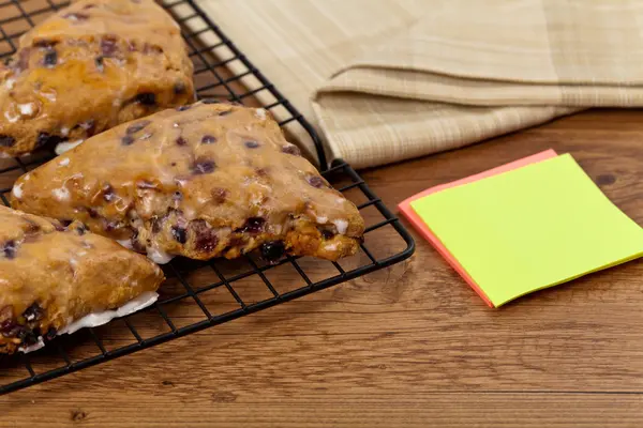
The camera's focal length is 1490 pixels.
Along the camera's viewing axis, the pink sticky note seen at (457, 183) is 67.5 cm out.
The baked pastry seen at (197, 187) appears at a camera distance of 58.2 cm.
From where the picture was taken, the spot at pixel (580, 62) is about 72.5 cm away.
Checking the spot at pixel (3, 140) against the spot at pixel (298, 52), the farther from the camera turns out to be the spot at pixel (298, 52).
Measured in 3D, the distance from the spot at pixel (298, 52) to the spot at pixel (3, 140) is 17.5 cm.
